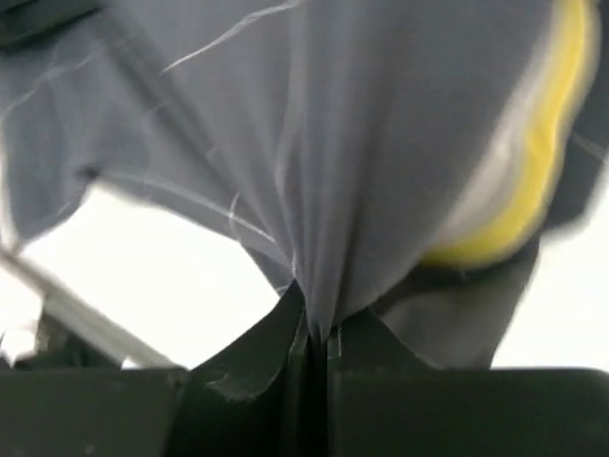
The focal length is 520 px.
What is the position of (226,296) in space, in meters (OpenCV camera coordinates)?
(-0.065, 0.057, 0.444)

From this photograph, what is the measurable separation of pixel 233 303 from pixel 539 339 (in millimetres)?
252

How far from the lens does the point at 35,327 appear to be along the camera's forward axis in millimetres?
717

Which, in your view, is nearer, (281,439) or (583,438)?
(583,438)

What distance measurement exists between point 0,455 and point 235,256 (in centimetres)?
39.7

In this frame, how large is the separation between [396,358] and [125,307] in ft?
1.711

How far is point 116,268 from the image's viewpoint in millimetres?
559

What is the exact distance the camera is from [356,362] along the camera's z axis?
7.9 centimetres

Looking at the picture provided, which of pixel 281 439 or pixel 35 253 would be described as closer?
pixel 281 439

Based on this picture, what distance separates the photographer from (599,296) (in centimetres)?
24.8

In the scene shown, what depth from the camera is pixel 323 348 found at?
0.087 meters

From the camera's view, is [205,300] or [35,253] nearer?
[205,300]

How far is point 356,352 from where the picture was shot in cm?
8.3

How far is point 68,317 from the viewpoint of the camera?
65.9 centimetres

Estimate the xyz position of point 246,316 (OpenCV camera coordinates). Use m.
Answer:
(-0.047, 0.072, 0.432)

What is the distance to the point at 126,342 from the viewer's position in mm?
571

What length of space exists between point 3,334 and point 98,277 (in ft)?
1.048
